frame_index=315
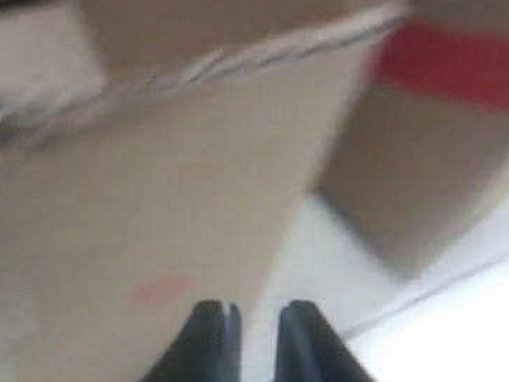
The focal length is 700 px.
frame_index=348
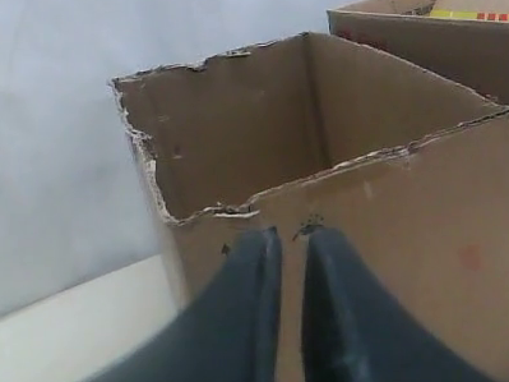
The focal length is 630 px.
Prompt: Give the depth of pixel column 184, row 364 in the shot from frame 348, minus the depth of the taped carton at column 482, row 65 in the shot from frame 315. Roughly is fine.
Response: -16 centimeters

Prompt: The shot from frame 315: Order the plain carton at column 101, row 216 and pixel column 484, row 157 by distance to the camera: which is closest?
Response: the plain carton at column 101, row 216

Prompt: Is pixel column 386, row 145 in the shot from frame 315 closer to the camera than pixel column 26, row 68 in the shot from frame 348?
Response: yes

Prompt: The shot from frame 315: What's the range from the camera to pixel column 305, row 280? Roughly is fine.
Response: 31 centimeters

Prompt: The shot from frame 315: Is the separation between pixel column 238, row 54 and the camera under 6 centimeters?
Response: no

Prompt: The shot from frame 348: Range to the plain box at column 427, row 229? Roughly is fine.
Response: 35 centimeters

